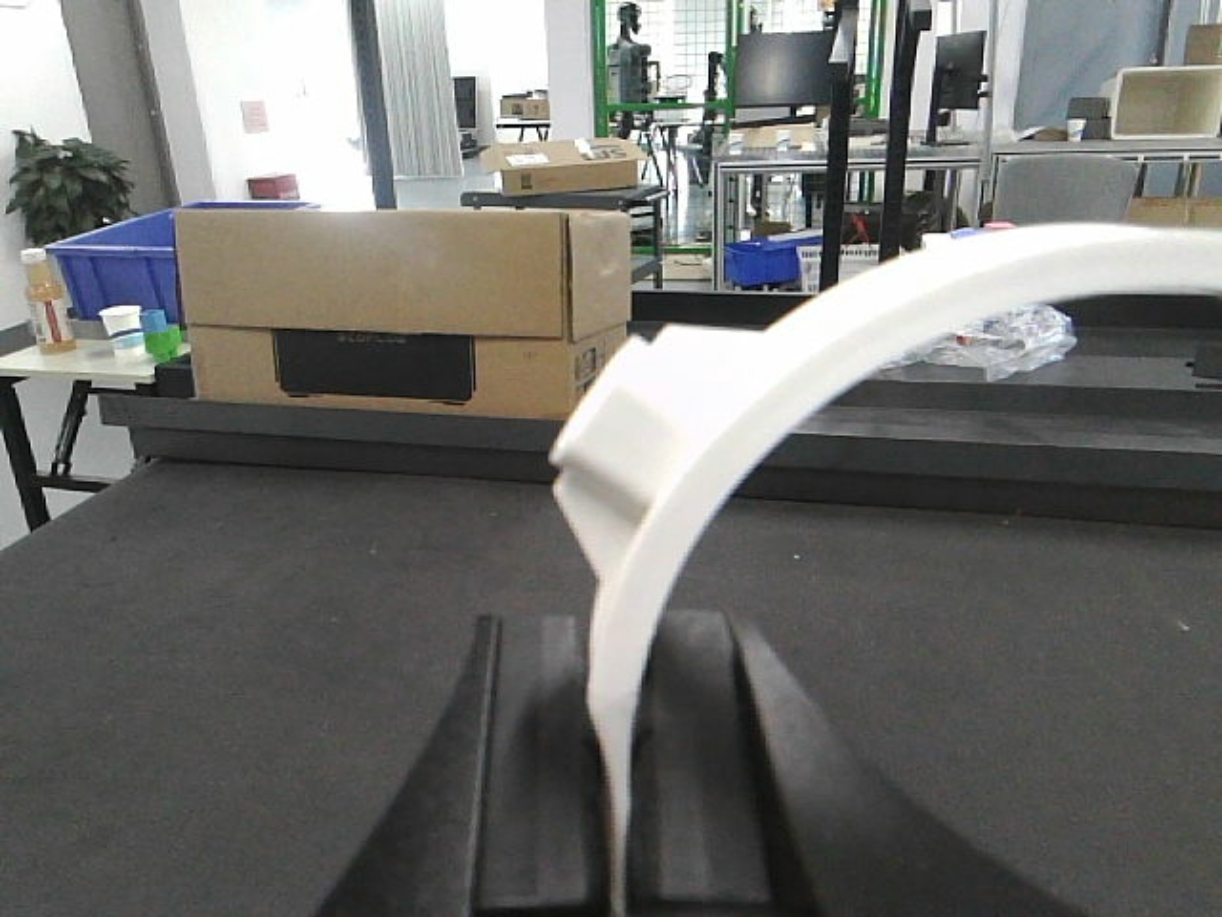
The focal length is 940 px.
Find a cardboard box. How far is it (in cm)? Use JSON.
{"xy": [489, 314], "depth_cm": 98.2}
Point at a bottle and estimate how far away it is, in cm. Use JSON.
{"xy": [48, 306], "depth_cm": 168.2}
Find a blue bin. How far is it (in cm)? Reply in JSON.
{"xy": [111, 266], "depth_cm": 167.6}
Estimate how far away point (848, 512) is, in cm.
92.1
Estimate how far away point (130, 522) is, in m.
0.982
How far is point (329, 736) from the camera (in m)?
0.658
